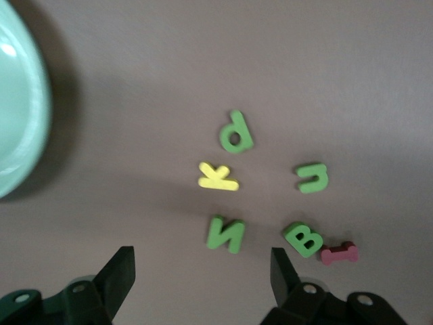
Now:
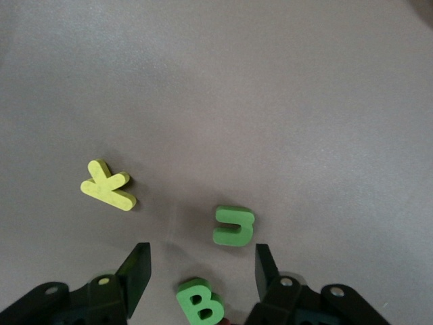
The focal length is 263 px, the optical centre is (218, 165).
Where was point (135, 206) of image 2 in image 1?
[240, 185]
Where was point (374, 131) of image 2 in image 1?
[399, 75]
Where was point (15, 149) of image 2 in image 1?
[147, 172]
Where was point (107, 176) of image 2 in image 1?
[215, 170]
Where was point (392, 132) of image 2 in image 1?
[414, 71]
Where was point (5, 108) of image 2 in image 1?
[133, 147]
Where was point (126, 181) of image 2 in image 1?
[229, 170]
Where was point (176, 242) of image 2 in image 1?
[274, 201]
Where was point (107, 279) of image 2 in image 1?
on the gripper
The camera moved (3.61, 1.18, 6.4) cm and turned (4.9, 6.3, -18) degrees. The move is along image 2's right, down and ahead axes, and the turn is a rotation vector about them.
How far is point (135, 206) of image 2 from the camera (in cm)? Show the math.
In image 1: (240, 185)
Lens distortion: small
Corrected for the turn = (240, 185) rotated by (-4.9, -6.3, 18) degrees = (201, 209)
Disparity in x = 201 - 135 = 66 px
Pixels from centre = 201 - 218 = -17 px
Depth = (focal length · move right - pixels from centre · move ahead) / disparity = (263 · 3.61 - (-17) · 6.4) / 66 = (949.43 - (-108.8)) / 66 = 1058.23 / 66 = 16.0 cm
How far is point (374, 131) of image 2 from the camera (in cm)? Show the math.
In image 1: (399, 75)
Lens distortion: small
Corrected for the turn = (399, 75) rotated by (-4.9, -6.3, 18) degrees = (371, 155)
Disparity in y = 155 - 131 = 24 px
Pixels from centre = 155 - 165 = -10 px
Depth = (focal length · move down - pixels from centre · move ahead) / disparity = (263 · 1.18 - (-10) · 6.4) / 24 = (310.34 - (-64)) / 24 = 374.34 / 24 = 15.6 cm
